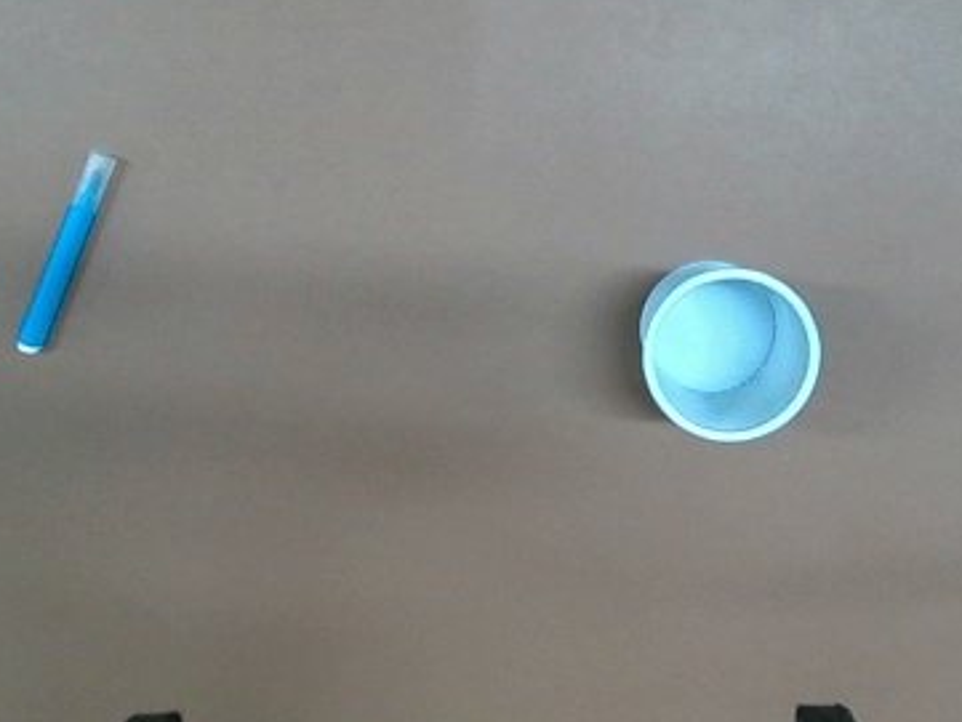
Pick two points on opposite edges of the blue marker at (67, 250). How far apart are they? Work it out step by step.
Physical size ~ 13.1 cm
Opposite edges: (27, 353), (105, 155)
Size in pixels = sqrt((105 - 27)**2 + (353 - 155)**2) = 213 px
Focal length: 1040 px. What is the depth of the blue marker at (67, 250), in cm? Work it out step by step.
Depth = focal length * physical size / size in pixels = 1040 * 13.1 / 213 = 64.0 cm
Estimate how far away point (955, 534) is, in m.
0.639
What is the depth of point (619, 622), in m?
0.658
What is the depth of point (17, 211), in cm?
61.9
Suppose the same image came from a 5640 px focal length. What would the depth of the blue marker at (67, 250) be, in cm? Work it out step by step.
Depth = focal length * physical size / size in pixels = 5640 * 13.1 / 213 = 346.9 cm
